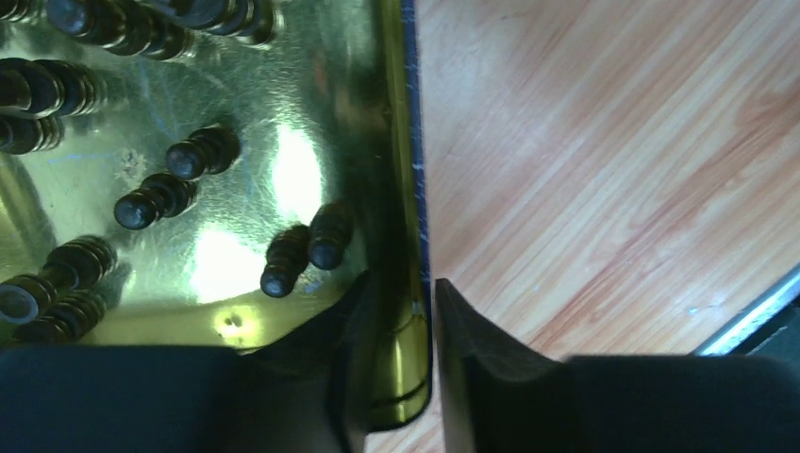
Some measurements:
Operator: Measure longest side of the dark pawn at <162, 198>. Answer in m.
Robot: 0.027 m
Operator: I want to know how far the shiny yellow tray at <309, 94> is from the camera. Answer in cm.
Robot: 13.6 cm
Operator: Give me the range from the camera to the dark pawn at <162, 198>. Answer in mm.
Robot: 133 mm
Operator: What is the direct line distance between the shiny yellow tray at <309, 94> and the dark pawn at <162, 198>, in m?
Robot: 0.059 m
